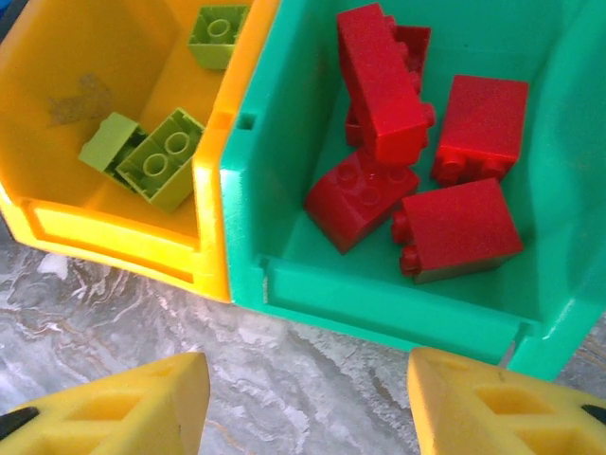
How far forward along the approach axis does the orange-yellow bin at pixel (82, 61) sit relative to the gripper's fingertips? 136 mm
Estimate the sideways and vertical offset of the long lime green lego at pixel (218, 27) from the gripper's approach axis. left 52 mm / up 86 mm
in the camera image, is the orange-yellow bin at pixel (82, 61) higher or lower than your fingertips higher
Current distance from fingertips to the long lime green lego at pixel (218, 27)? 206 mm
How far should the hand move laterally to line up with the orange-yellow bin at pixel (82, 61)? left 113 mm
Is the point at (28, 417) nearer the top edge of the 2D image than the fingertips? no
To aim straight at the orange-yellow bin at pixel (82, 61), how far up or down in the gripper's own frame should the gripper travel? up 69 mm
